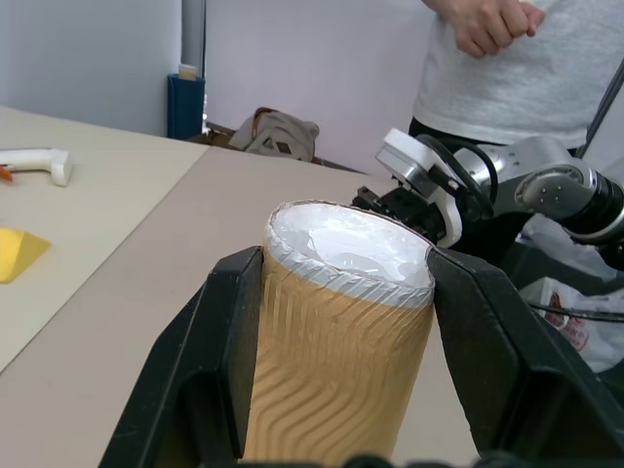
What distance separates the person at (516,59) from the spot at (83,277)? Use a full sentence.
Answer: In the real scene, the person at (516,59) and the spot at (83,277) are separated by 29 inches, point to point.
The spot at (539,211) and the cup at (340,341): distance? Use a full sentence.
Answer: Taking depth into account, the spot at (539,211) and the cup at (340,341) are 13 inches apart.
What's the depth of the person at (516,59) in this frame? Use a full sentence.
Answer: The camera is separated from the person at (516,59) by 26 inches.
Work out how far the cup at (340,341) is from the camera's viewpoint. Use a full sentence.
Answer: In this image, the depth of the cup at (340,341) is roughly 4 inches.
